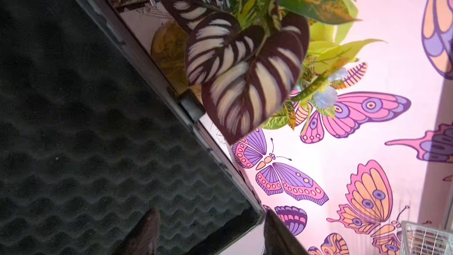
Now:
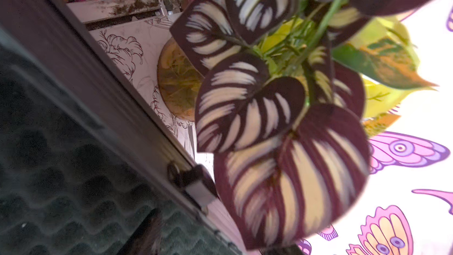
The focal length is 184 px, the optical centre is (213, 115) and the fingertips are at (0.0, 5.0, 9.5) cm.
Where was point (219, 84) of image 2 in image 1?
[202, 37]
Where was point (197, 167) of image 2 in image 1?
[188, 90]
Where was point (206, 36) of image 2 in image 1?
[190, 4]
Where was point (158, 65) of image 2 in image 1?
[152, 51]
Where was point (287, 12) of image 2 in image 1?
out of view
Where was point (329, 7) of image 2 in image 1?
out of view
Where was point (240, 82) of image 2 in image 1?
[218, 34]
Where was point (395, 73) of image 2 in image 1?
[332, 15]
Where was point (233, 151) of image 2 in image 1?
[215, 80]
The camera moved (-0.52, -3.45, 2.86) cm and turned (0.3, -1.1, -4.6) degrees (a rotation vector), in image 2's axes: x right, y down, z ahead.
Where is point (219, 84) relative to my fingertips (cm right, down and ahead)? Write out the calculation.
Match in image 1: (202, 37)
Lens distortion: small, but non-square pixels can throw off triangulation
Depth ≈ 9.1 cm
Right of the camera = (x - centre x) * depth / focal length = (219 - 213) * 9.1 / 184 = 0.3 cm
Down from the camera = (y - centre y) * depth / focal length = (84 - 115) * 9.1 / 184 = -1.5 cm
From the fingertips = (right, down, depth) - fingertips = (0.3, -1.5, 9.1) - (0.0, 5.0, 9.5) = (0.3, -6.5, -0.4) cm
Is that point where the fingertips would close? no
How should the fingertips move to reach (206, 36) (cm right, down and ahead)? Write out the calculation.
Match in image 1: (190, 4)
Lens distortion: small, but non-square pixels can throw off triangulation
Depth ≈ 10.6 cm
Right of the camera ≈ -0.4 cm
Down from the camera ≈ -4.3 cm
From the fingertips = (right, down, depth) - fingertips = (-0.4, -4.3, 10.6) - (0.0, 5.0, 9.5) = (-0.4, -9.3, 1.1) cm
Is that point where the fingertips would close? no
